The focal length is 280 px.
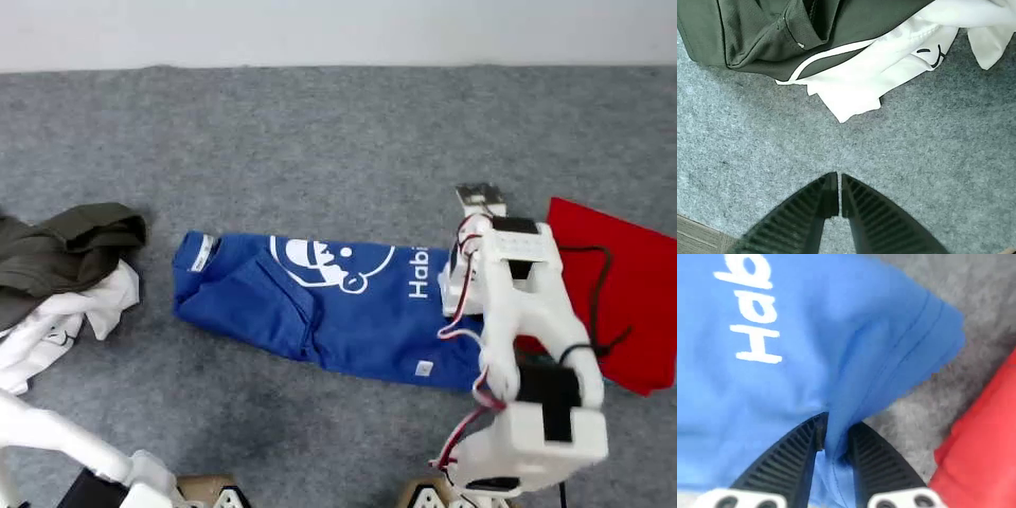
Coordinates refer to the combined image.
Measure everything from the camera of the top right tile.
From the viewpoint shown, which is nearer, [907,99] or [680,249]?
[907,99]

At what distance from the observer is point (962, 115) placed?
22.6 cm

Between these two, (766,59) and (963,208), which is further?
(963,208)

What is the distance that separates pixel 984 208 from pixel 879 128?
4.31 inches

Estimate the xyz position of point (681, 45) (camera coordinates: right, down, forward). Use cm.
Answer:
(-16.1, -7.9, 28.2)

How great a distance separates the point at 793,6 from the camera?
184 millimetres

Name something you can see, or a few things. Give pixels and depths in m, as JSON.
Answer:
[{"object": "white shirt", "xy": [898, 55], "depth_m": 0.200}, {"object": "dark green shirt", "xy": [810, 24], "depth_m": 0.188}]

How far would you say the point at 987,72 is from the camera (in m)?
0.22

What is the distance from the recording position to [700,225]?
3.867ft

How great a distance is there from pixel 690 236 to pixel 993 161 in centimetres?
130.8

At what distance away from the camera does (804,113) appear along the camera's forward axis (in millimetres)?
261

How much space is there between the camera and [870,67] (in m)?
0.21

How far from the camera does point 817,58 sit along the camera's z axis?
207 millimetres

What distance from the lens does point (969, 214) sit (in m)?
0.24

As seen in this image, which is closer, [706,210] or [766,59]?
[766,59]

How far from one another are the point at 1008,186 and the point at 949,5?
148 millimetres

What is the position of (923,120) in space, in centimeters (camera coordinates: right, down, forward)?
(6.4, -0.5, 23.4)

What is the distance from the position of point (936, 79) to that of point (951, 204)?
0.11 m
